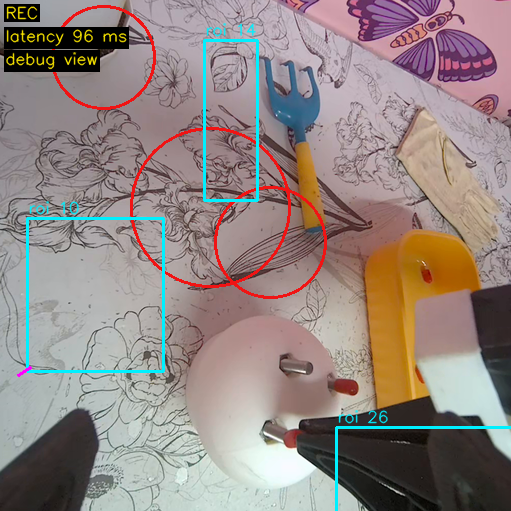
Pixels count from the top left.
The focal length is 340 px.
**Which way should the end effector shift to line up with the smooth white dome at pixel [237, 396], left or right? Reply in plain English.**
Left, judging by the image.

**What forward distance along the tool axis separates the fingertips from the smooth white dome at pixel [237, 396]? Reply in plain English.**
Looks like 3.9in.

